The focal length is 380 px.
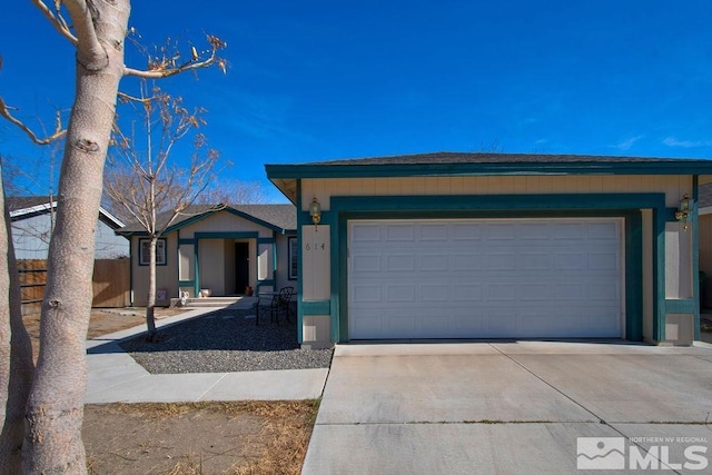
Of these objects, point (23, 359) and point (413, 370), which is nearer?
point (23, 359)

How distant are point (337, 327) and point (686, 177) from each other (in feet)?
20.4

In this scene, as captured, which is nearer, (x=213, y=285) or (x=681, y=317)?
(x=681, y=317)

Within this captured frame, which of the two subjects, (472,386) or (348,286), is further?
(348,286)

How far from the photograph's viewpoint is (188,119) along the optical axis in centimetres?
693

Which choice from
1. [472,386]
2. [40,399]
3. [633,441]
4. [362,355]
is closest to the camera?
[40,399]

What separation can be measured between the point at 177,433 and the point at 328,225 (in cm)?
365

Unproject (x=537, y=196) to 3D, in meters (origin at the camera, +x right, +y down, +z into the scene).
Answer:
(3.03, -0.69, 6.32)

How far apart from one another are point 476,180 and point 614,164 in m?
2.06

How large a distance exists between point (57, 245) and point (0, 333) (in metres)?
0.54

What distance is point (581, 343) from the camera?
20.8 feet

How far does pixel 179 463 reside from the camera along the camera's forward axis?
9.82 ft

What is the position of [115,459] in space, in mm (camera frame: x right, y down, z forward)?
(-1951, 1803, 3070)

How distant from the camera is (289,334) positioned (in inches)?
301

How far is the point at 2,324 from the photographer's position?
6.62ft

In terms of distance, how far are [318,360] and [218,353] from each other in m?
1.83

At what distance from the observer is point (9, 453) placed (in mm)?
2043

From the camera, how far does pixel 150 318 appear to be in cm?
726

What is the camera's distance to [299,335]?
6301 mm

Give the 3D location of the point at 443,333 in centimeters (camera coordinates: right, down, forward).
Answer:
(152, 167, 661)

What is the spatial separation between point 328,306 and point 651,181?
18.7 feet

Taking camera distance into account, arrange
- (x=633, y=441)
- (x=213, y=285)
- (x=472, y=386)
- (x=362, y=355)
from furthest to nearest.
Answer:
1. (x=213, y=285)
2. (x=362, y=355)
3. (x=472, y=386)
4. (x=633, y=441)

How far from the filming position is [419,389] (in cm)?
434
